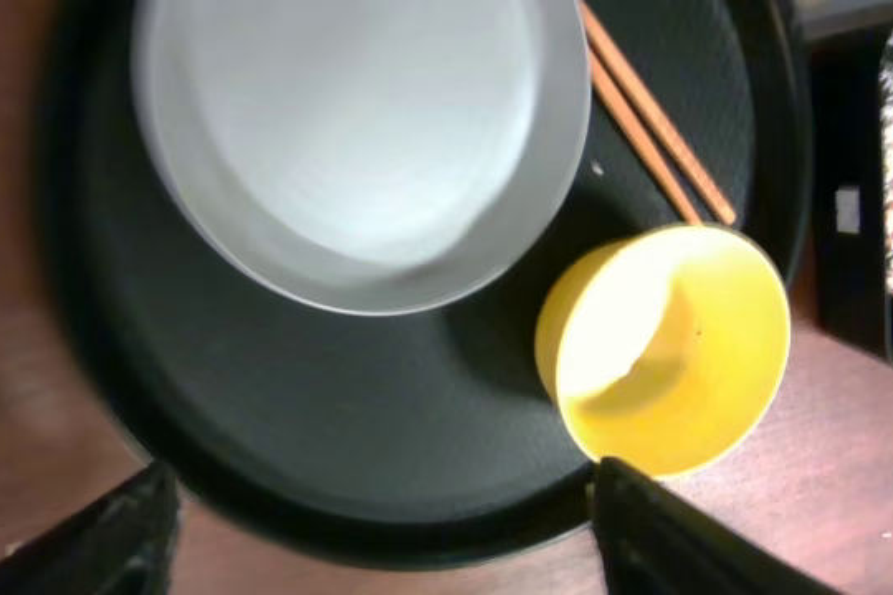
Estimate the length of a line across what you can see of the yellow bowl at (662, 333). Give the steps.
Physical span ≈ 12.1 cm
Opposite edges: (548, 389), (788, 315)
Span in pixels = sqrt((788 - 548)^2 + (389 - 315)^2) = 251 px
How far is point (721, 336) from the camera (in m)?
0.280
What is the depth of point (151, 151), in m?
0.208
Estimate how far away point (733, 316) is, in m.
0.271
